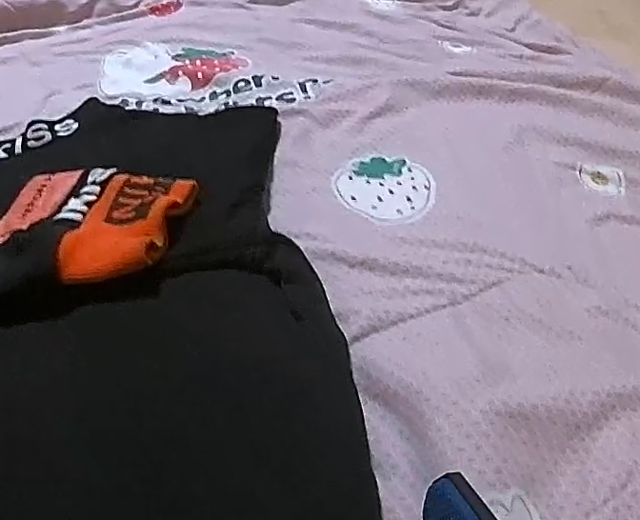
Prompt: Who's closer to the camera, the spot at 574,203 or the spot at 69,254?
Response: spot at 69,254

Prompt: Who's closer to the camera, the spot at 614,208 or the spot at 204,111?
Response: spot at 614,208

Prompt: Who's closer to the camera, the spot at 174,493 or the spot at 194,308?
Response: spot at 174,493

